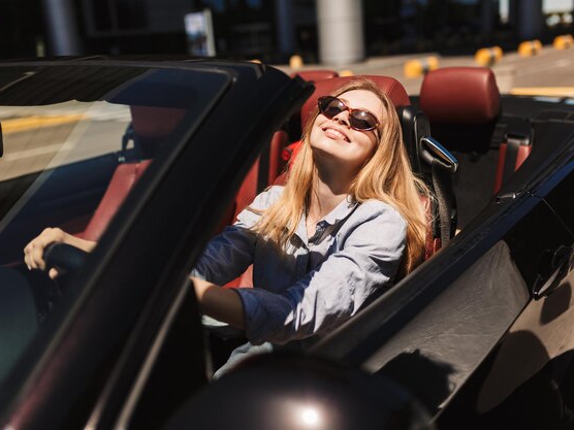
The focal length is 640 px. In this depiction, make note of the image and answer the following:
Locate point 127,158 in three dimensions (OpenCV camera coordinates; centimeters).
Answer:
(-38, -13, 152)

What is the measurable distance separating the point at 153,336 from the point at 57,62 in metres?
0.87

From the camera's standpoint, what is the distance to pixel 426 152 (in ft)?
7.58

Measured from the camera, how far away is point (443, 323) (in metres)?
1.41

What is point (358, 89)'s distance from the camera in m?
2.00

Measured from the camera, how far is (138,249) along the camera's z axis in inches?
40.9

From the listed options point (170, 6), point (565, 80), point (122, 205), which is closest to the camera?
point (122, 205)

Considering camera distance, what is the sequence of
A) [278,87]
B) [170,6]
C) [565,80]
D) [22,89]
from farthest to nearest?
[170,6] > [565,80] > [22,89] > [278,87]

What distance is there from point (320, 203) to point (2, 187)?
3.00 ft

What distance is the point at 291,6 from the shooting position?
1193 inches

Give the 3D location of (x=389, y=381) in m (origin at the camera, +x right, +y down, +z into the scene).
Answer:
(0.15, 0.24, 0.93)

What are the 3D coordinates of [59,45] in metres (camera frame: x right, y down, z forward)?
(-8.27, -6.15, 23.41)

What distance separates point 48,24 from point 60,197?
2450cm

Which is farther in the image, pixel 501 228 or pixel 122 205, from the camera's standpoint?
pixel 501 228

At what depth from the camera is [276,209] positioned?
1.98 meters

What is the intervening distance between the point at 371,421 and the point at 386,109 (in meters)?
1.26

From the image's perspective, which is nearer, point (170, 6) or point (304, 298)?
point (304, 298)

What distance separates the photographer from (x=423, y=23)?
133 feet

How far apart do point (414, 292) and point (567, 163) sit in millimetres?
1072

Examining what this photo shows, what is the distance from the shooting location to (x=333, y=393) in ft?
2.82

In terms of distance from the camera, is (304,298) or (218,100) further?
(304,298)

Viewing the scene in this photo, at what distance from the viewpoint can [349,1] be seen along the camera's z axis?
19607 millimetres

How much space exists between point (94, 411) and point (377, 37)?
41.0 m
